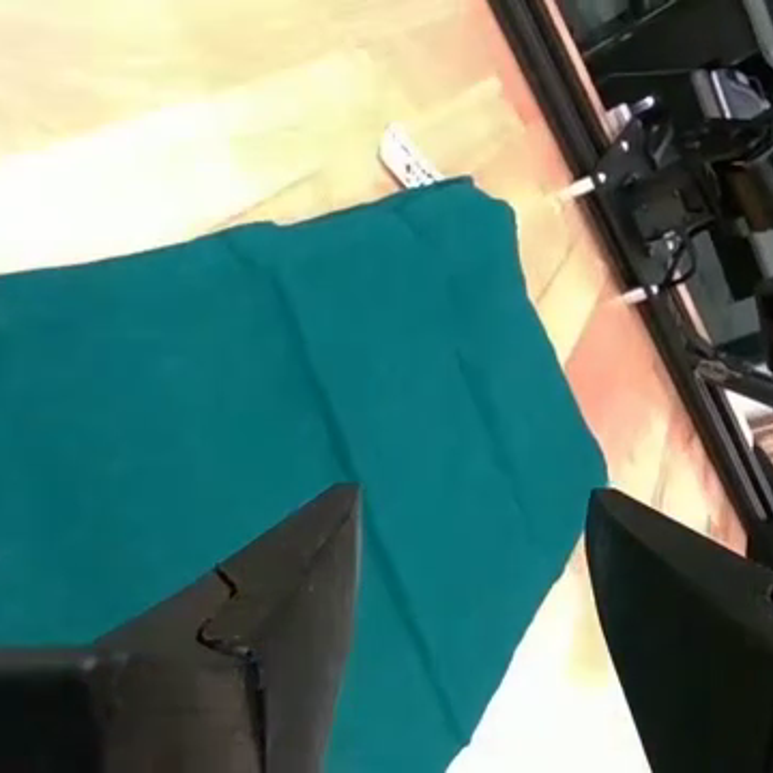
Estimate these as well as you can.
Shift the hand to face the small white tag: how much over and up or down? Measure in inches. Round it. 0 inches to the left; 2 inches up
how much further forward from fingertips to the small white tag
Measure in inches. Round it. Roughly 12 inches
